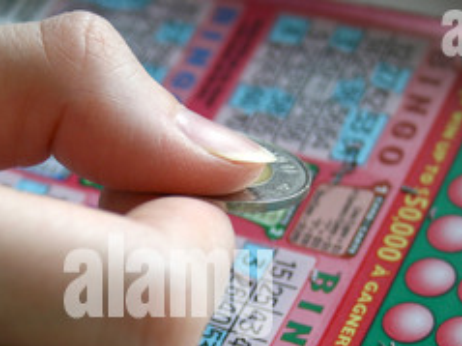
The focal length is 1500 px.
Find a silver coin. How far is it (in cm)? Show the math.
Position in the image: (271, 184)
Opposite edges: (227, 209), (306, 165)
Size in the image = √((306 - 227)² + (209 - 165)²) = 90 px
Actual size ≈ 1.5 cm
Distance from the camera = focal length × actual size / size in the image = 1500 × 1.5 / 90 = 25.0 cm
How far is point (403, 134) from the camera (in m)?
0.291
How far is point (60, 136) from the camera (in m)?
0.239
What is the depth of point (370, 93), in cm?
30.2
